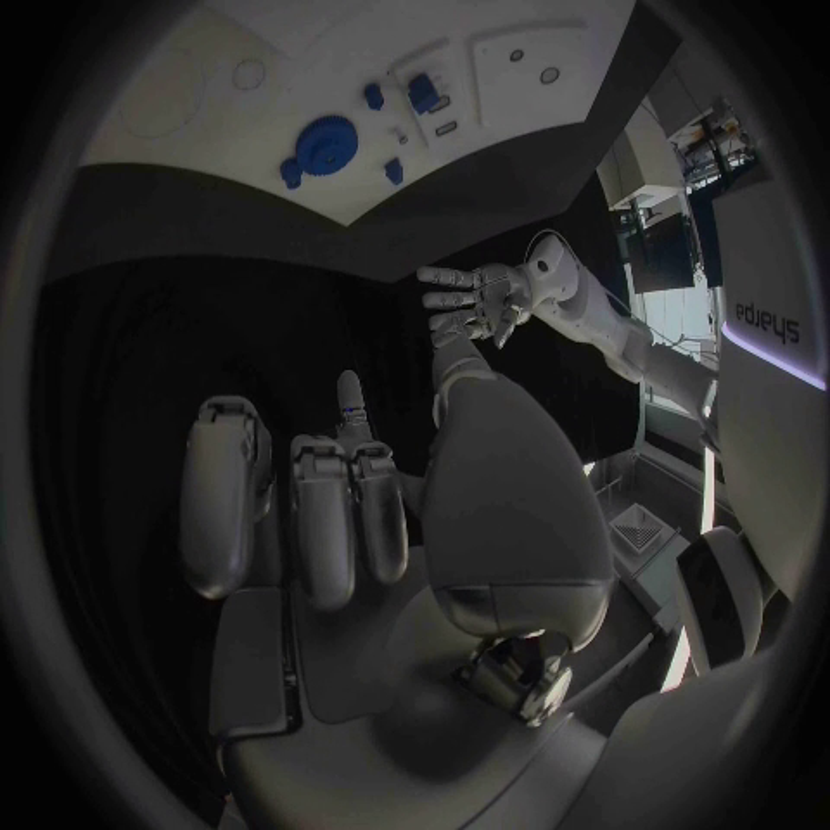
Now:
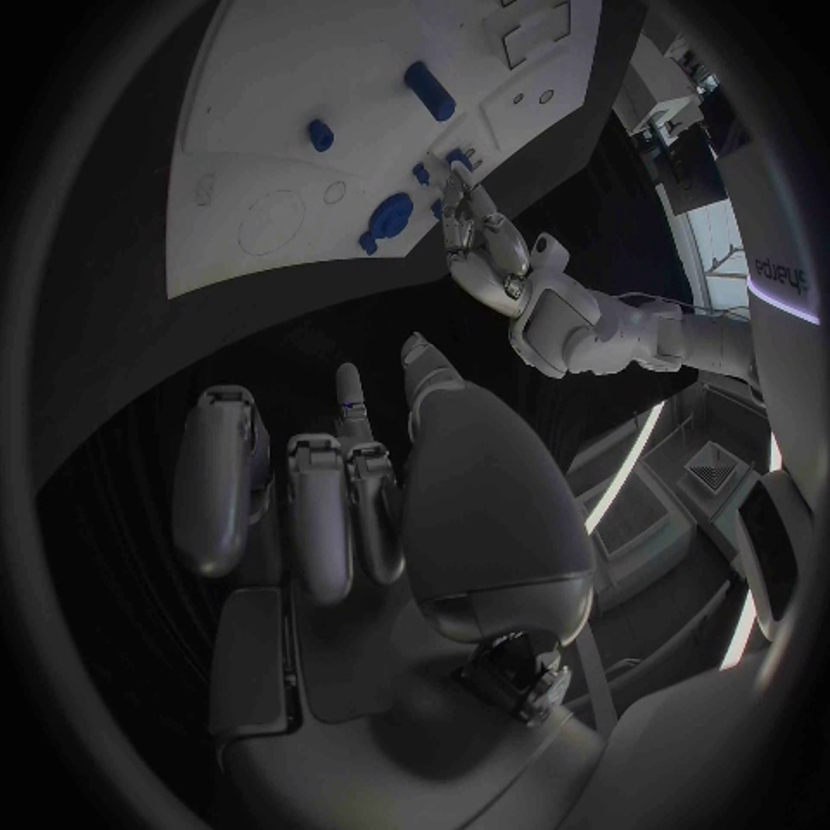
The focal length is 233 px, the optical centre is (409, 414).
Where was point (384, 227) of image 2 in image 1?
[313, 154]
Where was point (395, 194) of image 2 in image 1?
[335, 115]
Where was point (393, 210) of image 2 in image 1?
[328, 133]
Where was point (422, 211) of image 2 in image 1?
[372, 166]
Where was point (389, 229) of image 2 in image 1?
[319, 159]
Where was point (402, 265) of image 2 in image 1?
[341, 237]
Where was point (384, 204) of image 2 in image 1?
[318, 123]
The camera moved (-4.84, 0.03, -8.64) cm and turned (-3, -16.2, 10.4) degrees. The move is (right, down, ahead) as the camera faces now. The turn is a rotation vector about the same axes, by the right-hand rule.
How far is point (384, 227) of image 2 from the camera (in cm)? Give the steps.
Same point in image 1: (313, 154)
Lens distortion: too large to triangulate
Depth ≈ 25.7 cm
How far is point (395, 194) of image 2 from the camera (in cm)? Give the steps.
Same point in image 1: (335, 115)
Lens distortion: too large to triangulate
Depth ≈ 22.9 cm
